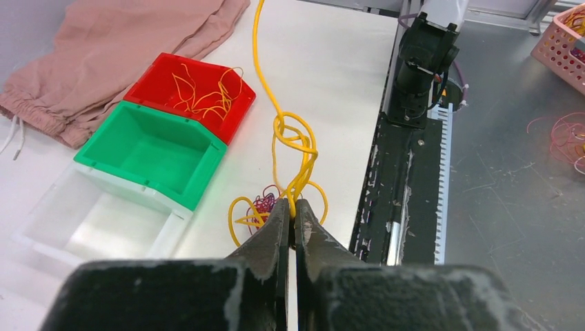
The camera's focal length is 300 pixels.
Checking: how far is the red bin at pixel x=238, y=116 from pixel x=366, y=167?
1. 0.475 meters
2. 0.237 meters
3. 0.118 meters
4. 0.059 meters
2. 0.237 meters

please estimate depth for the red bin at pixel x=238, y=116
1. 0.517 meters
2. 1.091 meters
3. 2.303 meters
1. 0.517 meters

What's the camera's distance to pixel x=389, y=222?
1. 0.456 meters
2. 0.727 meters
1. 0.456 meters

How far off is pixel x=366, y=167 from whoever took this picture?
1. 0.218 meters
2. 0.332 meters
3. 0.143 meters
4. 0.504 meters
4. 0.504 meters

Estimate how far from the lens pixel x=433, y=14 is.
1. 0.440 meters
2. 0.955 meters
1. 0.440 meters

Tell me the distance from the camera to pixel x=215, y=136.
1. 0.765 meters
2. 0.294 meters
3. 0.475 meters
4. 1.234 meters
3. 0.475 meters

